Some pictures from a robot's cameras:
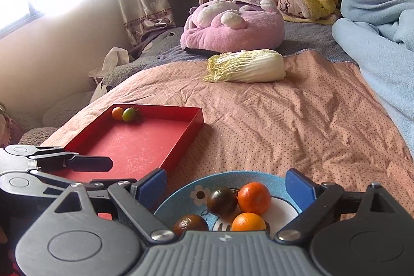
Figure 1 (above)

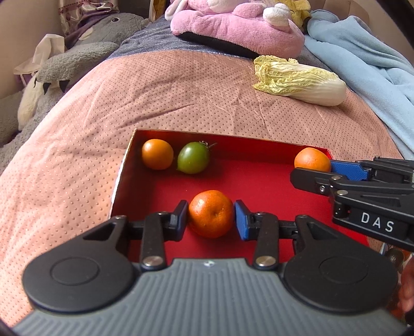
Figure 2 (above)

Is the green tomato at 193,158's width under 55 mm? yes
